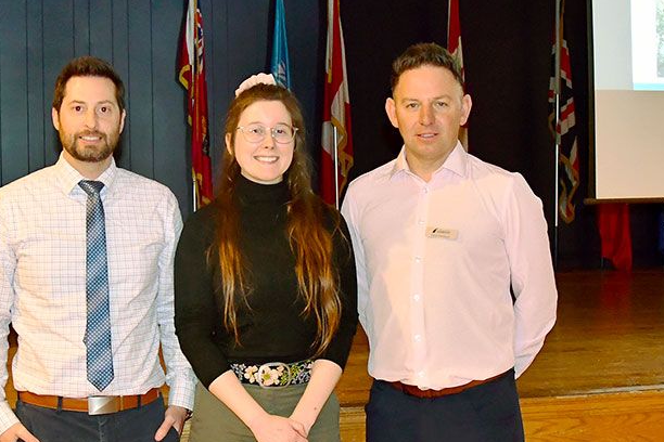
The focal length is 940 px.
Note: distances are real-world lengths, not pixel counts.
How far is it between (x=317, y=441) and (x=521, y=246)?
2.15 ft

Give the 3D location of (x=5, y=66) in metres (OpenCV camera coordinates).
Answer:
(-2.36, -1.12, 6.81)

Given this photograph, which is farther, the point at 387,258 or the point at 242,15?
the point at 242,15

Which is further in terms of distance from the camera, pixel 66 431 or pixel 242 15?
pixel 242 15

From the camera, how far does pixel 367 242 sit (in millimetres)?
2264

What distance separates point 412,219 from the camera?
2.19 m

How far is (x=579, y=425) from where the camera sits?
283 cm

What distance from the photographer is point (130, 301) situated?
208cm

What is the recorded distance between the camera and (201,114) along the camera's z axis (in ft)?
22.3

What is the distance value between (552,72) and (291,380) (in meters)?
6.00

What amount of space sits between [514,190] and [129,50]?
531 cm

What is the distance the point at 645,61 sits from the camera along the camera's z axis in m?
3.97

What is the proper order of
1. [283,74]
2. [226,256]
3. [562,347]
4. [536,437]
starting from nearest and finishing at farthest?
[226,256] < [536,437] < [562,347] < [283,74]

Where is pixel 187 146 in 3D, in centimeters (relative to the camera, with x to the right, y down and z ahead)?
(-109, -56, 707)

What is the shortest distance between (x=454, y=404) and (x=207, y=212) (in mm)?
700

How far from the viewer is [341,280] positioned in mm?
2004

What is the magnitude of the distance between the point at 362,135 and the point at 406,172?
5234 mm

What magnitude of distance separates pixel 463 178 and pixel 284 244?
19.2 inches

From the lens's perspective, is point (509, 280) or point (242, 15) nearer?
point (509, 280)

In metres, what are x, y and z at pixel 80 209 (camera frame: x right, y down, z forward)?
(-0.55, -0.02, 2.06)

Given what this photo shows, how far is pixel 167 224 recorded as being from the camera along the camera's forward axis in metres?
2.15

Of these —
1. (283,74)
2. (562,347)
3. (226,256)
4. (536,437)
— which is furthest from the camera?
(283,74)

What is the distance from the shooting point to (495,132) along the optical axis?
25.5ft
